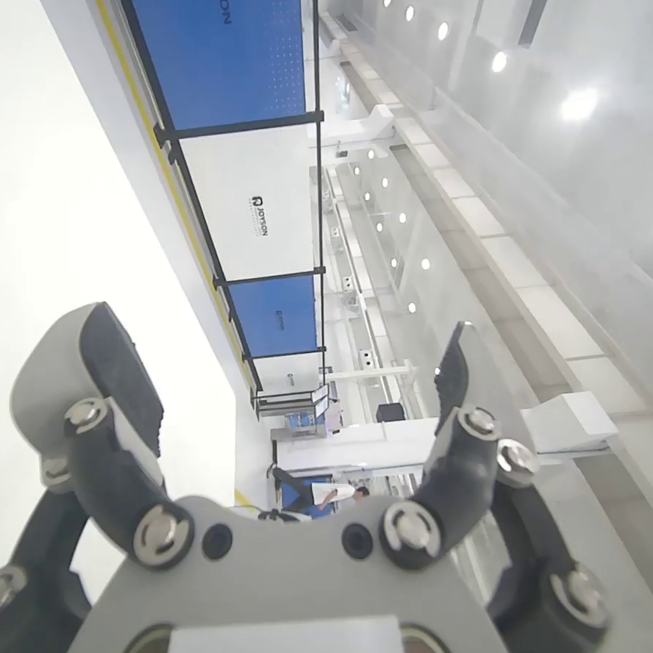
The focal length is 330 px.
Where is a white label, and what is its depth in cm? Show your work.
Location: (337, 643)
Opposite edges: (170, 644), (401, 644)
Size in the image = 401 - 170 = 231 px
True size ≈ 3.4 cm
Depth = focal length × true size / size in the image = 330 × 3.4 / 231 = 4.9 cm
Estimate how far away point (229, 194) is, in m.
2.425
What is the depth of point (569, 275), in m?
3.762
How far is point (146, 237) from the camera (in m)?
0.511
